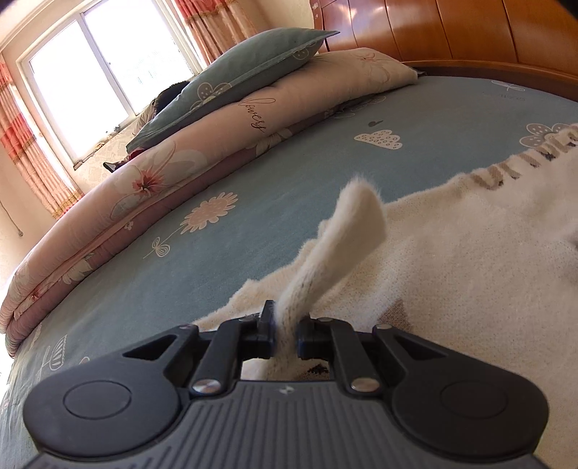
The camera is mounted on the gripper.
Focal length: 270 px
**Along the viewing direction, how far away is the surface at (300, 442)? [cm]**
4.2

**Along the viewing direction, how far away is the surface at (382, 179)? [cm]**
37.8

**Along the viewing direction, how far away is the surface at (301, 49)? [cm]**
63.7

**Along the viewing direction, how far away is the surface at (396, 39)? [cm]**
76.0

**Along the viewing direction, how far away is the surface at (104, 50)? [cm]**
145.2

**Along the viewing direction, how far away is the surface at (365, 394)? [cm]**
5.6

